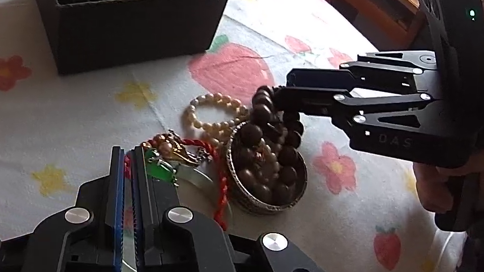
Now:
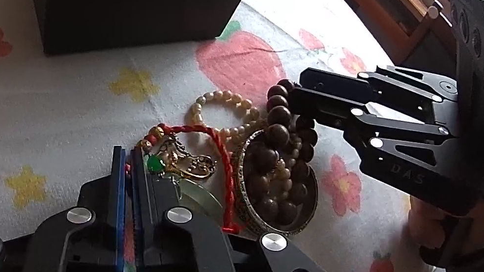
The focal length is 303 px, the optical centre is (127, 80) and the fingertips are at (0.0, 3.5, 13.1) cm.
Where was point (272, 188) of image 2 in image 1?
[264, 172]
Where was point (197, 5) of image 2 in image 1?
[186, 23]
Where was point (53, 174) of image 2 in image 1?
[72, 168]
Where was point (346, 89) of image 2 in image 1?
[329, 80]
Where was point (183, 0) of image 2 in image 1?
[171, 19]
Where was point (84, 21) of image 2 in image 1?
[90, 43]
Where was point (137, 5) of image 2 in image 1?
[133, 27]
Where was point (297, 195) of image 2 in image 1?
[287, 176]
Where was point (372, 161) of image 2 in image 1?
[359, 137]
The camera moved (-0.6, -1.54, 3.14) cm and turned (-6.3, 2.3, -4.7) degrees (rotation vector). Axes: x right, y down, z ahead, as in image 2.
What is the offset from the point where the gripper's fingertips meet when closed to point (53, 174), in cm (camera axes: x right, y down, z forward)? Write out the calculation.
Same point in image 1: (72, 168)
Lens distortion: small
Corrected for the turn = (72, 168) rotated by (6.3, -2.3, 4.7) degrees = (55, 128)
Parallax in y = 128 - 174 = -46 px
Pixels from centre = 128 - 80 = 48 px
Depth = (focal length * move down - pixels from centre * move ahead) / parallax = (303 * (-1.54) - 48 * 3.14) / (-46) = (-466.62 - 150.72) / (-46) = -617.34 / (-46) = 13.4 cm
Right of the camera: about -3.5 cm
Down from the camera: about 4.4 cm
Offset = (right, down, depth) - fingertips = (-3.5, 4.4, 13.4) - (0.0, 3.5, 13.1) = (-3.5, 0.9, 0.3) cm
If I closed now, would that point be between the fingertips? maybe
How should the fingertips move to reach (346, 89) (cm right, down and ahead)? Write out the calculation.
Same point in image 1: (329, 80)
Lens distortion: too large to triangulate
Depth by eye: about 17.1 cm
Right of the camera: about 15.2 cm
Down from the camera: about 0.6 cm
Offset = (right, down, depth) - fingertips = (15.2, 0.6, 17.1) - (0.0, 3.5, 13.1) = (15.2, -2.9, 4.0) cm
If I closed now, would that point be between the fingertips? no
